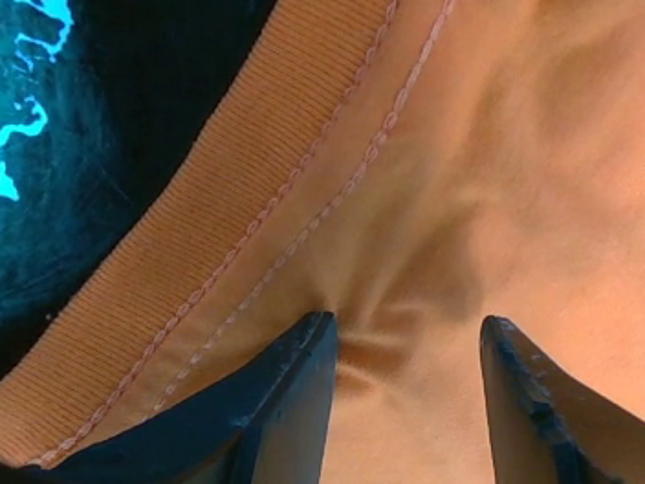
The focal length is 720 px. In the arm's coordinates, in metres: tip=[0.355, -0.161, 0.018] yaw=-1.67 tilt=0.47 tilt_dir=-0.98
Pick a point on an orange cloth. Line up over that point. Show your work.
Orange cloth: at (622, 74)
Spot straight below the gripper: (393, 319)
Gap right in the picture ≈ 0.047 m
Gap up in the picture ≈ 0.050 m
Picture right, in the arm's axes = (cos(yaw), sin(yaw)) = (cos(-1.67), sin(-1.67)) = (-0.099, -0.995)
Picture up, in the arm's axes = (-sin(yaw), cos(yaw)) = (0.995, -0.099)
Move = gap right × picture right + gap up × picture up = 0.047 × (-0.099, -0.995) + 0.050 × (0.995, -0.099) = (0.045, -0.052) m
Target = tip + move = (0.355, -0.161) + (0.045, -0.052) = (0.400, -0.213) m
Distance to move = √(0.045² + (-0.052)²) = 0.069 m
Lined up before the move (within 0.02 m)? 0.069 ≥ 0.02, so no
